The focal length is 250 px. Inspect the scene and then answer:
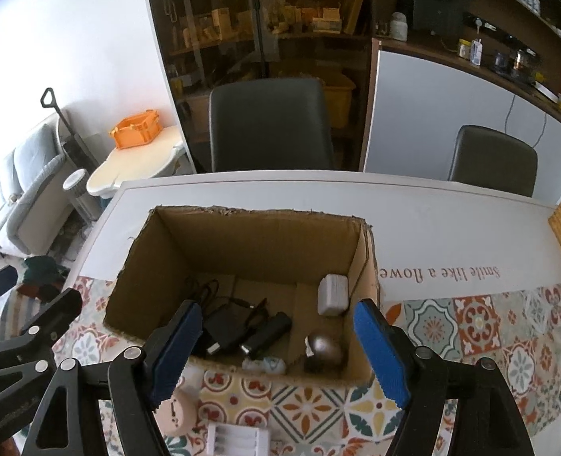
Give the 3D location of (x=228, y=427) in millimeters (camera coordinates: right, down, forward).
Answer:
(-62, 237, 218)

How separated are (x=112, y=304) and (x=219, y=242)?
0.142 meters

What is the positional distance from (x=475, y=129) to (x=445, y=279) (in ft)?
1.317

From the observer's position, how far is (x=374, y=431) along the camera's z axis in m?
0.207

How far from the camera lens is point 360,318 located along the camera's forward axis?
4.11 inches

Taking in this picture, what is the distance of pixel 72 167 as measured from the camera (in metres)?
1.320

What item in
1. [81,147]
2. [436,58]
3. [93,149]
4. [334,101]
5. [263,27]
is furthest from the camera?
[93,149]

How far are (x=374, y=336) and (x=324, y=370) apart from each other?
0.709ft

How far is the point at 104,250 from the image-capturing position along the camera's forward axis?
42.4cm

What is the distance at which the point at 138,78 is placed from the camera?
1112 millimetres

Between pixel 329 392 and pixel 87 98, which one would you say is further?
pixel 87 98

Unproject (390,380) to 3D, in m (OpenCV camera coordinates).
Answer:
(0.039, 0.054, 0.069)

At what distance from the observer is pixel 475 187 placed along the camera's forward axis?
476mm

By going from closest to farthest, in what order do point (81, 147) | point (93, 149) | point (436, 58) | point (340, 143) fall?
point (436, 58)
point (340, 143)
point (81, 147)
point (93, 149)

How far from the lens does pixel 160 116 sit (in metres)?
1.323

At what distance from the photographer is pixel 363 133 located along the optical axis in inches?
39.18

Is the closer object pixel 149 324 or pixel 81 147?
pixel 149 324

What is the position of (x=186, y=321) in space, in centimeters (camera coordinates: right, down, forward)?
(-3.9, 3.9, 9.2)

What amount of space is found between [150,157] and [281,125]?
2.593ft

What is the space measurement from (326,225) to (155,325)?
228 mm

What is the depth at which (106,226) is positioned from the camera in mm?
471

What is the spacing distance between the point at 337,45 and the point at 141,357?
3.653 feet

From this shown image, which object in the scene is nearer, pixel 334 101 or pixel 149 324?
pixel 149 324
